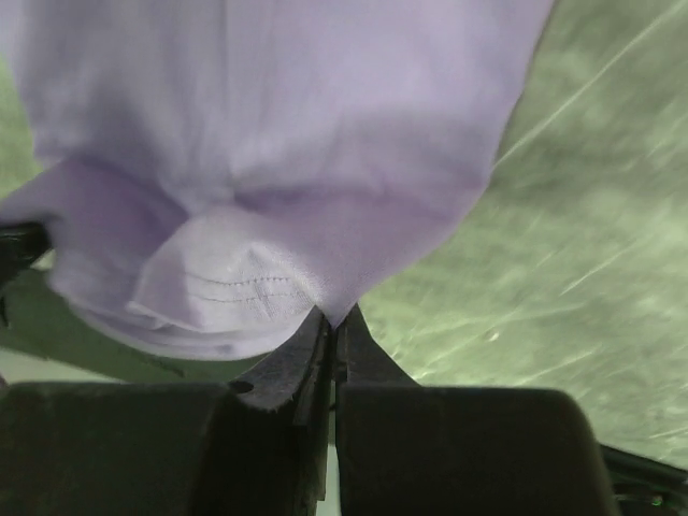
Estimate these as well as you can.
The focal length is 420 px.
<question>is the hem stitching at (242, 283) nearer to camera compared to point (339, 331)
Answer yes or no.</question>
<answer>No</answer>
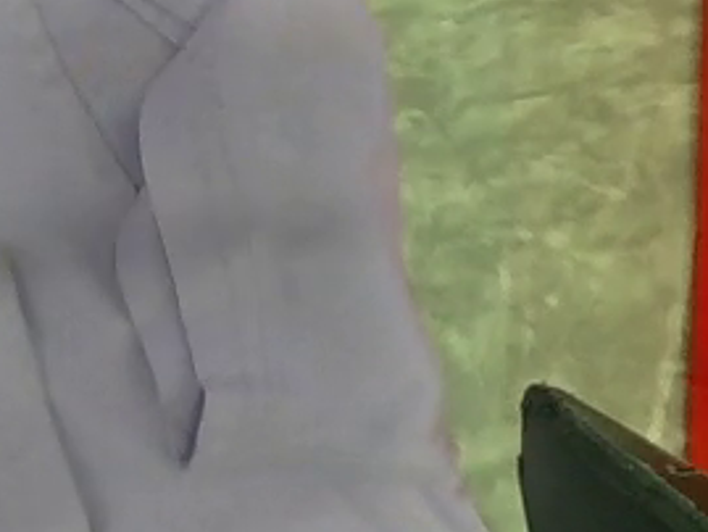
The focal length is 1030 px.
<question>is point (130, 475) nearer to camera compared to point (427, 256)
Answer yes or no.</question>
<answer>Yes</answer>
